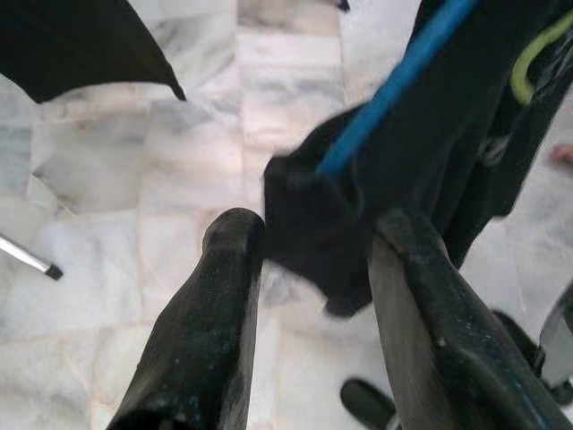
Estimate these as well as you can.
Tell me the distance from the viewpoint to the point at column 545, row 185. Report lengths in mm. 810 mm.
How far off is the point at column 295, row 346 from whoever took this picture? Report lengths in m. 0.731 m.
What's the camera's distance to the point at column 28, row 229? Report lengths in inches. 35.1 in.
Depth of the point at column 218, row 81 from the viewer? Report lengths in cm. 100.7 cm.
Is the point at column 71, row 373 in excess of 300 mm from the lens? Yes.
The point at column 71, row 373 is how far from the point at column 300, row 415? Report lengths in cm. 49.6 cm.
